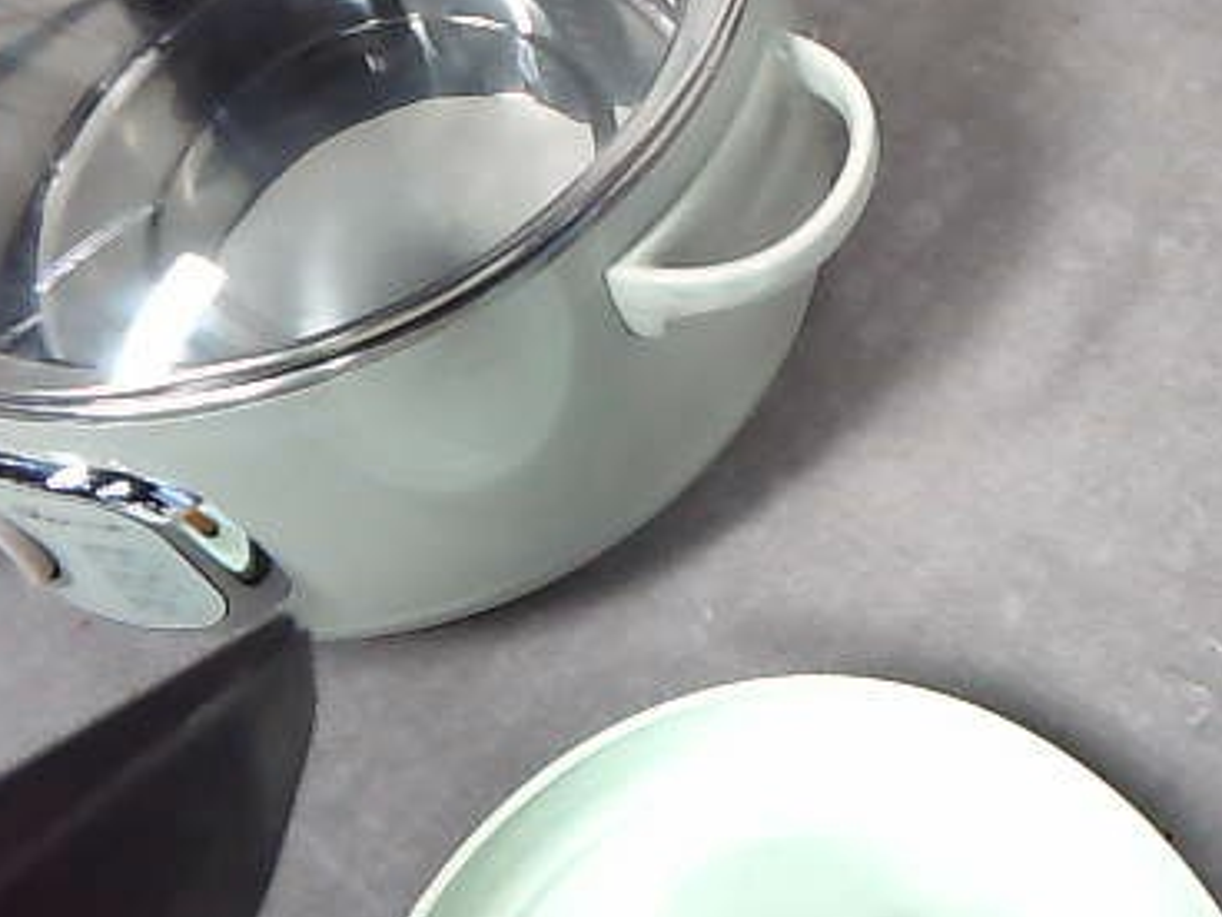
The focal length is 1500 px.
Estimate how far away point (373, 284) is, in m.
0.419
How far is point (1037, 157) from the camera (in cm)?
45.7
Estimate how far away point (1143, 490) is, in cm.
39.4
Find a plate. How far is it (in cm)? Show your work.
Pixel: (748, 828)
Edge pixels: (430, 890), (1203, 890)
Span in the image = 1203 - 430 = 773 px
Real span ≈ 16.7 cm
Distance from the camera = focal length · real span / span in the image = 1500 · 16.7 / 773 = 32.4 cm
